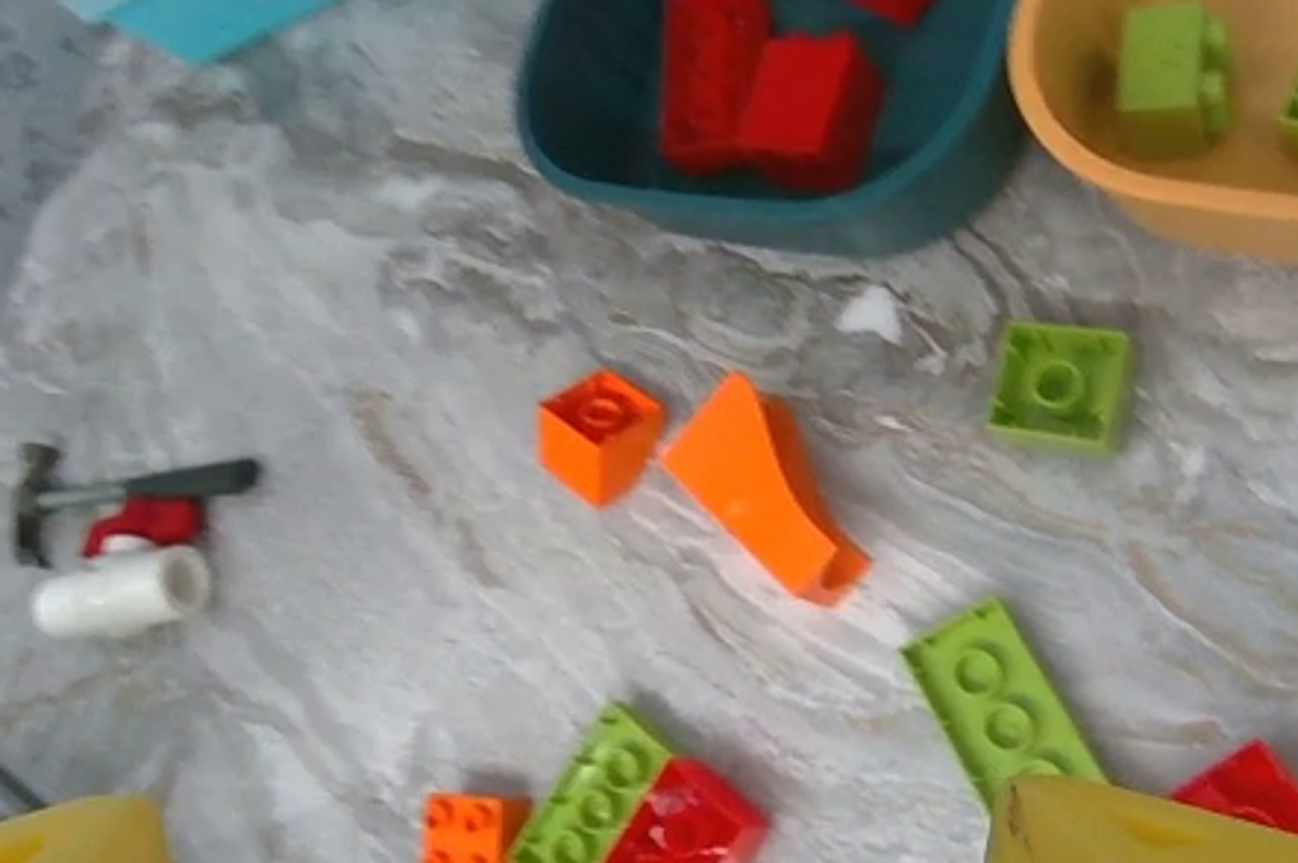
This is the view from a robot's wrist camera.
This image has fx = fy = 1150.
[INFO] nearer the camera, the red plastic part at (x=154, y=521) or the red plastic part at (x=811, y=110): red plastic part at (x=811, y=110)
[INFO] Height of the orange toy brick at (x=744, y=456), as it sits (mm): 32
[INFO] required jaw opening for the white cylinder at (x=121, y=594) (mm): 37
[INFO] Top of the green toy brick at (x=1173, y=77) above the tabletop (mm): 35
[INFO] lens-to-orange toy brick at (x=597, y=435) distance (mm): 391
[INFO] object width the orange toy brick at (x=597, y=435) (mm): 40
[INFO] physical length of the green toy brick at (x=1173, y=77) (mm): 41
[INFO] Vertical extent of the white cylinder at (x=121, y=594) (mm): 37
